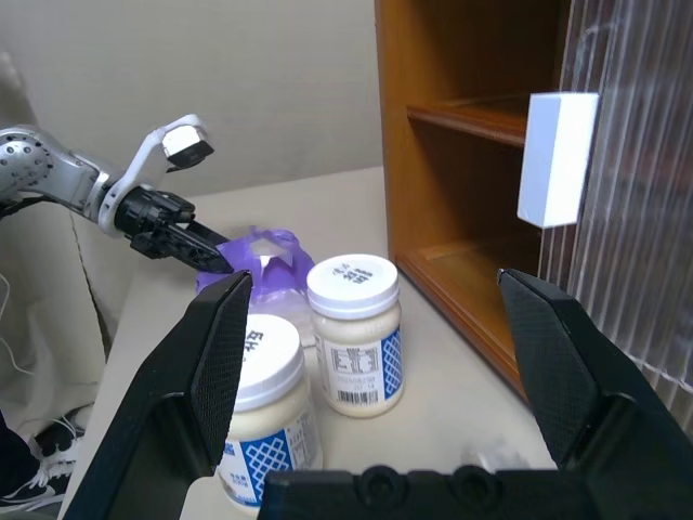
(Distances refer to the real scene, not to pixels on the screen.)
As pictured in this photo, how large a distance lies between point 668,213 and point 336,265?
0.564 ft

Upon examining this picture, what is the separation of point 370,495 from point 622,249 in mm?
169

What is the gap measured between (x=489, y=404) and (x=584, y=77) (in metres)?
0.202

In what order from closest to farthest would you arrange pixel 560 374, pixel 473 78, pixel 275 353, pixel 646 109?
pixel 560 374 → pixel 646 109 → pixel 275 353 → pixel 473 78

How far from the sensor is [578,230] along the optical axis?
20.0 centimetres

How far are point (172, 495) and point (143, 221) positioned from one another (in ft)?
1.166

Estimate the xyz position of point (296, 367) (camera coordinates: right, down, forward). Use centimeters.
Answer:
(-2.1, 5.1, 20.3)

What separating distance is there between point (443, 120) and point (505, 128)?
0.235 ft

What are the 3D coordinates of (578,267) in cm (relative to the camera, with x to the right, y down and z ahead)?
(11.3, 0.3, 20.3)

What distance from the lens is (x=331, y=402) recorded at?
284mm

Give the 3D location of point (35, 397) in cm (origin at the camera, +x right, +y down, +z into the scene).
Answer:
(-74.7, 33.4, 103.0)

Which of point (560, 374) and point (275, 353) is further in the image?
point (275, 353)

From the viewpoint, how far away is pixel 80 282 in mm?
1001

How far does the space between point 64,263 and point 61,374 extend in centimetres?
30.7

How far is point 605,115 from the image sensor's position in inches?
6.78

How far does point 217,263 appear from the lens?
0.382 m

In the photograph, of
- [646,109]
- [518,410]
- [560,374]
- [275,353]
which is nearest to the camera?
[560,374]

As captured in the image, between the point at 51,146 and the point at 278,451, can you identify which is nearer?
the point at 278,451

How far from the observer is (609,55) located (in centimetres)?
16.5

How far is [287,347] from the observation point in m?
0.206

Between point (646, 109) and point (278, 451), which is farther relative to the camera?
point (278, 451)

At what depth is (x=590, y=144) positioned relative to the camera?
0.593 ft

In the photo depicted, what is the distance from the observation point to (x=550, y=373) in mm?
82
